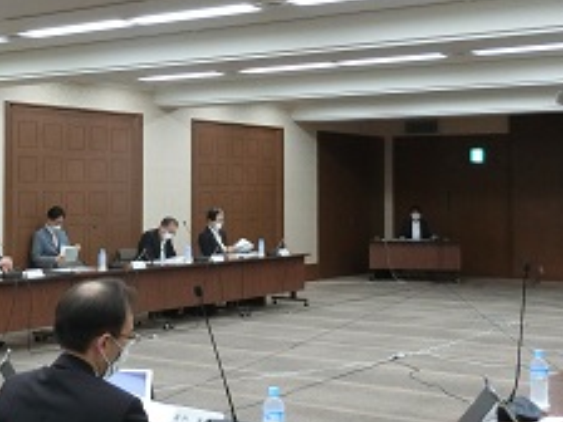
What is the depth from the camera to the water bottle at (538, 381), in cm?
386.5
